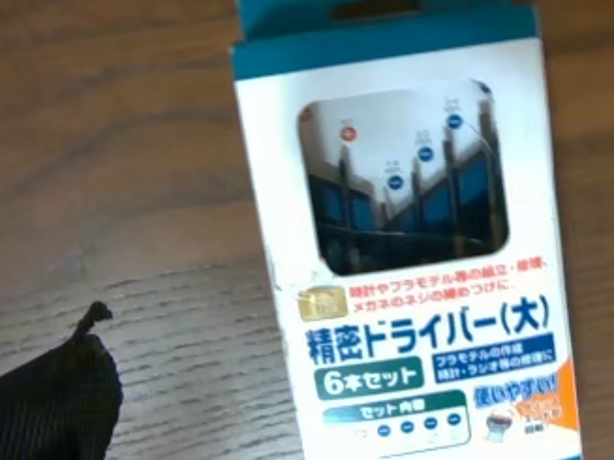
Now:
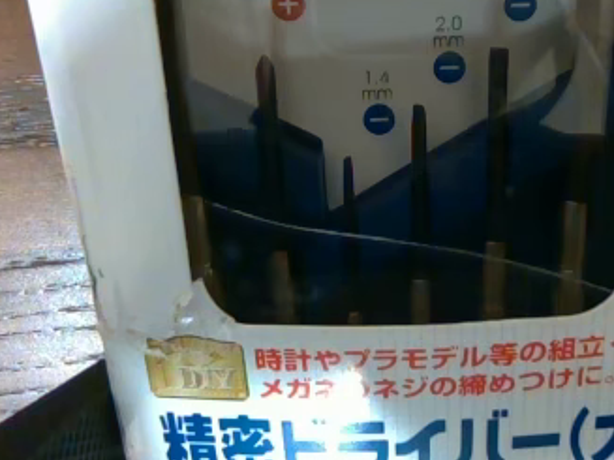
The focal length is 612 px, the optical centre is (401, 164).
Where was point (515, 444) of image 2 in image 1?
[475, 324]
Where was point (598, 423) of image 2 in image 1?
[512, 309]
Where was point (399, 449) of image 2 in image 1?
[420, 333]
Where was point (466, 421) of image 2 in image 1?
[449, 314]
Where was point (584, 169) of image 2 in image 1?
[493, 193]
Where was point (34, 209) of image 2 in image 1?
[218, 239]
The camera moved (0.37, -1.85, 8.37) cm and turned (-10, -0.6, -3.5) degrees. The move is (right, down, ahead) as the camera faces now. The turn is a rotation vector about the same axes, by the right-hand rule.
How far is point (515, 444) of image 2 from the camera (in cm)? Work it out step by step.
Same point in image 1: (475, 324)
Lens distortion: small
Without the rotation = (475, 324) rotated by (10, 0.6, 3.5) degrees = (473, 218)
Parallax in y = 218 - 444 = -226 px
Pixels from centre = 218 - 164 = 54 px
Depth = (focal length × move down - pixels from centre × move ahead) / parallax = (612 × (-1.85) - 54 × 8.37) / (-226) = (-1132.2 - 451.98) / (-226) = -1584.18 / (-226) = 7.0 cm
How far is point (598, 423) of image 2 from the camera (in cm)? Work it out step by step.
Same point in image 1: (512, 309)
Lens distortion: small
Without the rotation = (512, 309) rotated by (10, 0.6, 3.5) degrees = (510, 206)
Parallax in y = 206 - 423 = -217 px
Pixels from centre = 206 - 164 = 42 px
Depth = (focal length × move down - pixels from centre × move ahead) / parallax = (612 × (-1.85) - 42 × 8.37) / (-217) = (-1132.2 - 351.54) / (-217) = -1483.74 / (-217) = 6.8 cm
